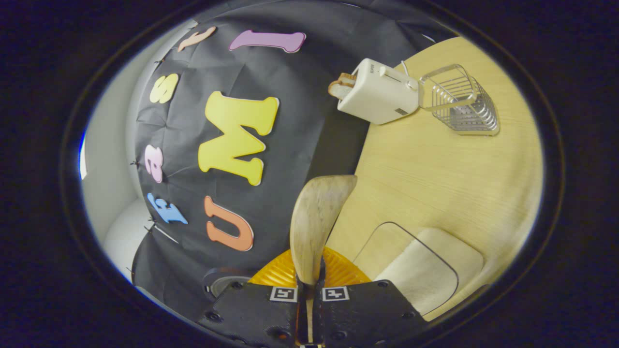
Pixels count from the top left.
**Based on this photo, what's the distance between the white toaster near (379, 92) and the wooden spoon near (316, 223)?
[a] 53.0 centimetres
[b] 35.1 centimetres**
[b] 35.1 centimetres

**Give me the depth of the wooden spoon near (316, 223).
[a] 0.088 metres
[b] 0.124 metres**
[a] 0.088 metres

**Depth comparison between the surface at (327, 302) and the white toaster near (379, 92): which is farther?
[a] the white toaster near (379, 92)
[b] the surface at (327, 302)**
[a] the white toaster near (379, 92)

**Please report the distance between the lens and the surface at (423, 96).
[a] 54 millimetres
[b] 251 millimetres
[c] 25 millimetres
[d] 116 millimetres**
[b] 251 millimetres

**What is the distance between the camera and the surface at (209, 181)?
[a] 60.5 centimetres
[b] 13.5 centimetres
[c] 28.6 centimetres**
[a] 60.5 centimetres

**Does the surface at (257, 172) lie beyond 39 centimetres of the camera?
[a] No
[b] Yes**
[b] Yes

